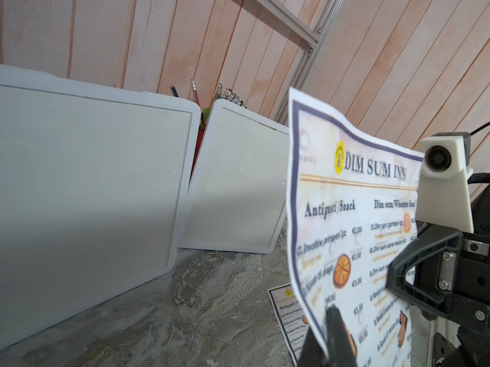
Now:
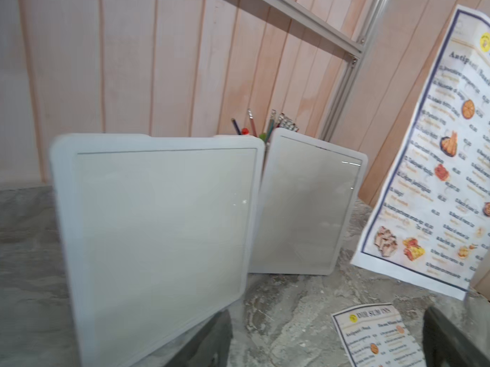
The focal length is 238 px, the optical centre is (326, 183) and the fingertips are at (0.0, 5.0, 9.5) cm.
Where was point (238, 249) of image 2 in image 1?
[167, 223]
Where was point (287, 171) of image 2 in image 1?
[228, 147]
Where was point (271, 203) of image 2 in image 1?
[209, 180]
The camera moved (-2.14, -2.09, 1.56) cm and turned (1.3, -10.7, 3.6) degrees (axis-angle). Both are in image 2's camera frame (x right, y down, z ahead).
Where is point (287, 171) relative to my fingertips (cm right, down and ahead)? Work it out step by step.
Same point in image 1: (228, 147)
Lens distortion: small, but non-square pixels can throw off triangulation
Depth by eye ≈ 33.1 cm
Right of the camera = (x − centre x) × depth / focal length = (287 − 326) × 33.1 / 238 = -5.4 cm
Down from the camera = (y − centre y) × depth / focal length = (171 − 183) × 33.1 / 238 = -1.7 cm
Offset = (right, down, depth) − fingertips = (-5.4, -1.7, 33.1) − (0.0, 5.0, 9.5) = (-5.4, -6.7, 23.6) cm
If I closed now, would that point be between the fingertips? no
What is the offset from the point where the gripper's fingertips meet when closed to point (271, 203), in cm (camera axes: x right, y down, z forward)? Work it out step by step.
Same point in image 1: (209, 180)
Lens distortion: small, but non-square pixels can throw off triangulation
Depth by eye ≈ 33.2 cm
Right of the camera ≈ -7.6 cm
Down from the camera ≈ 2.6 cm
Offset = (right, down, depth) − fingertips = (-7.6, 2.6, 33.2) − (0.0, 5.0, 9.5) = (-7.6, -2.4, 23.7) cm
If I closed now, would that point be between the fingertips? no
